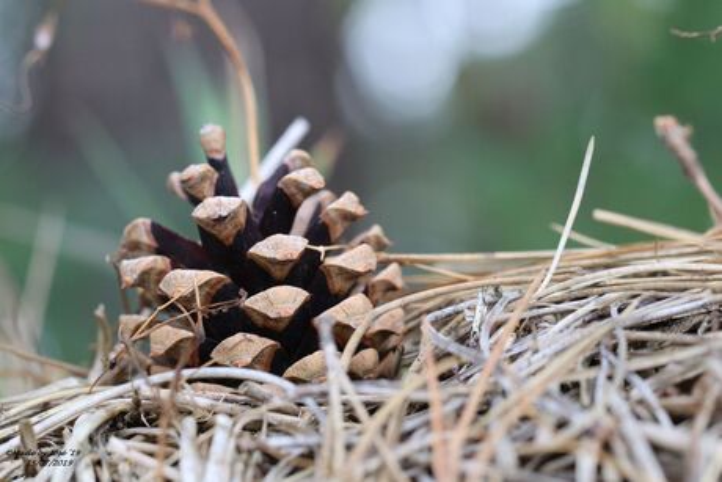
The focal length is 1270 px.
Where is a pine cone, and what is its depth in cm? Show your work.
Position in the image: (259, 273)
Edges: (118, 255), (397, 292)
Apparent size = √((397 − 118)² + (292 − 255)²) = 281 px
Real size ≈ 5.0 cm
Depth = focal length × real size / apparent size = 1270 × 5.0 / 281 = 22.6 cm
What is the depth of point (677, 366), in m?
0.185
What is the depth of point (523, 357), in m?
0.198
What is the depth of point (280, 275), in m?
0.224
